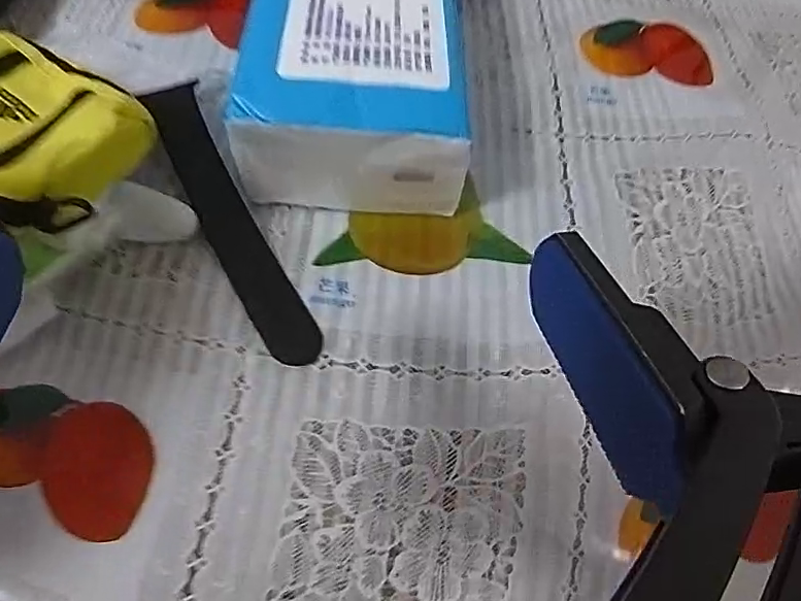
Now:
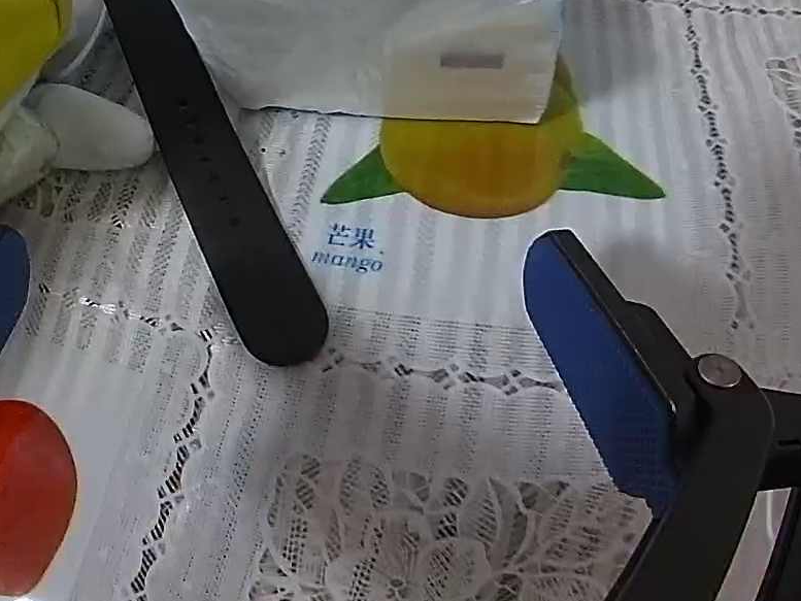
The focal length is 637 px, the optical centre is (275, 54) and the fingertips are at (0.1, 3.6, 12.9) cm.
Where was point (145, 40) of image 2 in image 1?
[188, 153]
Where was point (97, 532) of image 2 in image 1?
[174, 486]
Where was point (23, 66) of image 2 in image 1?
[121, 169]
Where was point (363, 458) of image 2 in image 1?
[350, 420]
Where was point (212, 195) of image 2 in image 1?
[242, 259]
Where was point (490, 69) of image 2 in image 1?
[424, 182]
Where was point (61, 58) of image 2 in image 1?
[134, 163]
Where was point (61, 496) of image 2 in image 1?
[144, 465]
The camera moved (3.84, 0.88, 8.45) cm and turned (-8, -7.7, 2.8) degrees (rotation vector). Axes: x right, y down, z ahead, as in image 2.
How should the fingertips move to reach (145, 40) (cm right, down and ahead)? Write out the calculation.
Match in image 1: (188, 153)
Lens distortion: small
With the camera's turn undone = (188, 153) rotated by (8, 7.7, -2.8) degrees = (277, 65)
Parallax in x = 277 − 145 = 132 px
Pixels from centre = 277 − 275 = 2 px
Depth = (focal length × move right − pixels from centre × move ahead) ÷ parallax = (637 × 3.84 − 2 × 8.45) ÷ 132 = (2446.08 − 16.9) ÷ 132 = 2429.18 ÷ 132 = 18.4 cm
Right of the camera = (x − centre x) × depth ÷ focal length = (145 − 275) × 18.4 ÷ 637 = -3.8 cm
Down from the camera = (y − centre y) × depth ÷ focal length = (40 − 54) × 18.4 ÷ 637 = -0.4 cm
Offset = (right, down, depth) − fingertips = (-3.8, -0.4, 18.4) − (0.1, 3.6, 12.9) = (-3.9, -4.0, 5.5) cm
Between the fingers? no
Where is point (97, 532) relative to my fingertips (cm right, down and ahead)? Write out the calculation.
Match in image 1: (174, 486)
Lens distortion: too large to triangulate
Estimated depth ≈ 11.1 cm
Right of the camera ≈ -4.1 cm
Down from the camera ≈ 10.9 cm
Offset = (right, down, depth) − fingertips = (-4.1, 10.9, 11.1) − (0.1, 3.6, 12.9) = (-4.2, 7.3, -1.8) cm
Between the fingers? no
